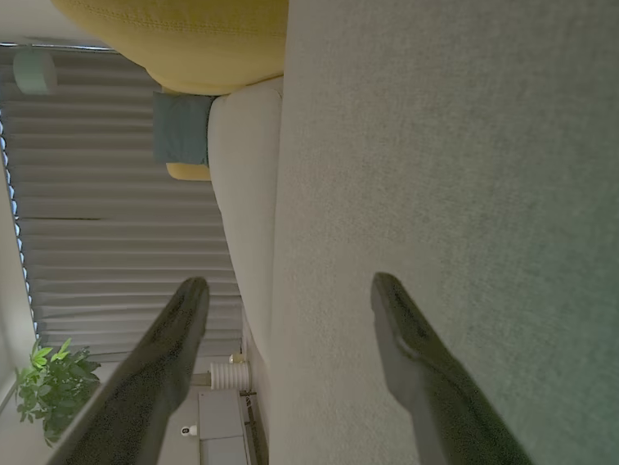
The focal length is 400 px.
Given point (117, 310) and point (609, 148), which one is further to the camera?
point (117, 310)

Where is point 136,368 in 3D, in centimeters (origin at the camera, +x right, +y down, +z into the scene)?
(-3.3, 2.6, 7.4)

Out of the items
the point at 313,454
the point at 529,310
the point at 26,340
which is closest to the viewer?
the point at 529,310

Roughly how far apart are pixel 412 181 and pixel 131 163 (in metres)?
3.882

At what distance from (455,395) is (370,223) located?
0.437ft

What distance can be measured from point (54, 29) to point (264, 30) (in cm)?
263.1

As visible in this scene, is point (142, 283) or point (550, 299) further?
point (142, 283)

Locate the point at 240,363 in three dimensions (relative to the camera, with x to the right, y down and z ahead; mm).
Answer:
(-660, 1261, 3765)

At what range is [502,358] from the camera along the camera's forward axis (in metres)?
0.128

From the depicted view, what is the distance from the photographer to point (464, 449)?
6.2 cm

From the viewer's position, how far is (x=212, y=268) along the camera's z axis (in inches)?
159.09

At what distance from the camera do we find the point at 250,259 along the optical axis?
774 mm

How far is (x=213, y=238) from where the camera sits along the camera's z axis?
397.6cm

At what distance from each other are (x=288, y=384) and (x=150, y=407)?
0.299 meters

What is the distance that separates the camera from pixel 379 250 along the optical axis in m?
0.191

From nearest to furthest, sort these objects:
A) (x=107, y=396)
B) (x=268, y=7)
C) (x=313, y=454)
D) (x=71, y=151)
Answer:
1. (x=107, y=396)
2. (x=313, y=454)
3. (x=268, y=7)
4. (x=71, y=151)

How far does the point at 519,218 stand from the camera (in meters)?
0.122

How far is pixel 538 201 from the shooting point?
0.383ft

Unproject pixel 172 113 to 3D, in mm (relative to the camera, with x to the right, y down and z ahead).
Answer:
(-925, -799, 2697)

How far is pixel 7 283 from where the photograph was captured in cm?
360.3

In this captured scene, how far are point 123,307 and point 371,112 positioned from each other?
4.307 m

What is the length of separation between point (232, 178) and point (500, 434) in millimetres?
998
